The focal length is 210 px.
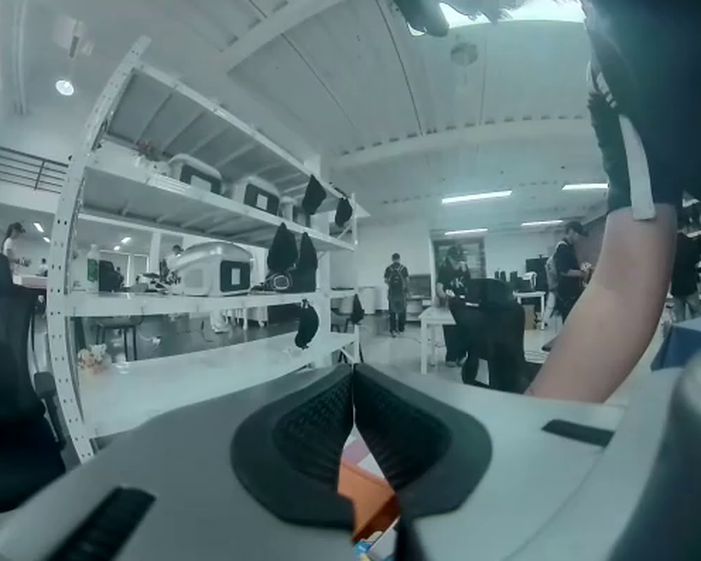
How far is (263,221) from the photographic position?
2.888 feet

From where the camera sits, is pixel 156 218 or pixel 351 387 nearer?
pixel 351 387

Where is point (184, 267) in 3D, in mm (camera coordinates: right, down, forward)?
(-700, -43, 763)

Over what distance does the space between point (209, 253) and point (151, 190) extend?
333 mm

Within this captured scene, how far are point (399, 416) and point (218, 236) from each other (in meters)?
1.386

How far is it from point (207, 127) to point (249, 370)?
44.51 inches

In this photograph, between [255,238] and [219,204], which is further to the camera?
[255,238]

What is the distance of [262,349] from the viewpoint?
49.96 inches

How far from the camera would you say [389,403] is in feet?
0.269

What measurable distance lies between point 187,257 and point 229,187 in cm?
38.3

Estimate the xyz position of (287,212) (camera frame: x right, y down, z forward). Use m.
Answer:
(-0.341, -0.366, 1.090)

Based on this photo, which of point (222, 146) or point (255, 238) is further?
point (255, 238)

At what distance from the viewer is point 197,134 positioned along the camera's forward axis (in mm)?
707

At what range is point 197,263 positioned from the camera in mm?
752

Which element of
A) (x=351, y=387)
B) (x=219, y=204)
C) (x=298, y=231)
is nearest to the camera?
(x=351, y=387)

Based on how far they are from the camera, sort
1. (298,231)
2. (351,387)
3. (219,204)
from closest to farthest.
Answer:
1. (351,387)
2. (219,204)
3. (298,231)

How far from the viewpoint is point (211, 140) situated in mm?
762

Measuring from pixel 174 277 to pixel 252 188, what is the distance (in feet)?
1.781

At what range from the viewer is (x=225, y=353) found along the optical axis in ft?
3.716

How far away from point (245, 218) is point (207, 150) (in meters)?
0.466

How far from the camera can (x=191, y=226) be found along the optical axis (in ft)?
3.117

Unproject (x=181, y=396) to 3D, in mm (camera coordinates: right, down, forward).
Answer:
(-602, 432, 604)

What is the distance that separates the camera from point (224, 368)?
933 millimetres
